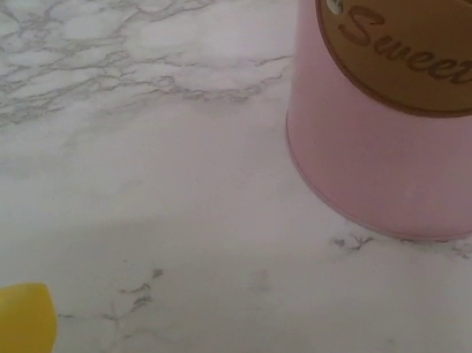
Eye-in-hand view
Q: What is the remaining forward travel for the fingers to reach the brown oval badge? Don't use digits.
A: three centimetres
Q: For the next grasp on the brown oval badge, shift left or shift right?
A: right
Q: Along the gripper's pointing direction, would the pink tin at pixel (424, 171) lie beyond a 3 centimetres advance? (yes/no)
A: yes
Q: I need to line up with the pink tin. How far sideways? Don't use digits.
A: right four centimetres
